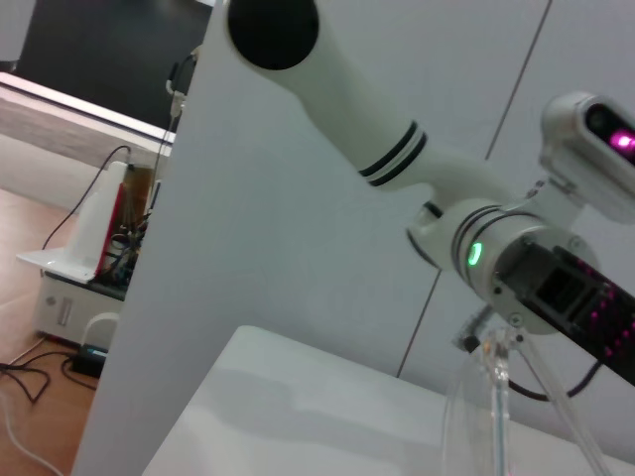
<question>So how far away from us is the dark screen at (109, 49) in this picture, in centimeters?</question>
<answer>379.0 centimeters</answer>
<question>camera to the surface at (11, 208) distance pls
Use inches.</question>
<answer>114.9 inches</answer>
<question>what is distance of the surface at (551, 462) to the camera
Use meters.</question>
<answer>0.666 meters</answer>
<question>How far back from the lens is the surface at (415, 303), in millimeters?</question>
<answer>747 millimeters</answer>
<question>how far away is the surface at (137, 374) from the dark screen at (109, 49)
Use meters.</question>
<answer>3.486 meters</answer>
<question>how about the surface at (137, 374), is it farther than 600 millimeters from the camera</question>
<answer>yes</answer>
